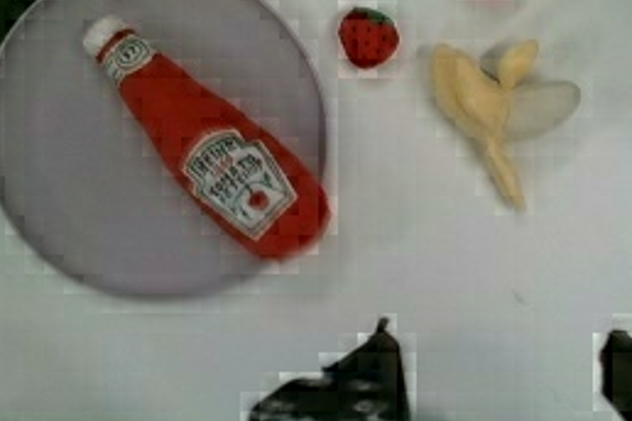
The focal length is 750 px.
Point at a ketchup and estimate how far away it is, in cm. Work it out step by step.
Position in the image: (206, 155)
Endpoints: (93, 26), (309, 243)
Apparent span = √((309 − 93)² + (243 − 26)²) = 306 px
True span ≈ 20.4 cm
Distance = focal length × true span / apparent span = 750 × 20.4 / 306 = 50.0 cm
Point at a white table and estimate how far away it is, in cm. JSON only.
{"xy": [564, 245], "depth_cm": 55.8}
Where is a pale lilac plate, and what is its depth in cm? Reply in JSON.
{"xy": [74, 209], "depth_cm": 52.3}
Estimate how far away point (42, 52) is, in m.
0.512
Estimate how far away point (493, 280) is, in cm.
55.2
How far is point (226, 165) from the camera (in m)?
0.486
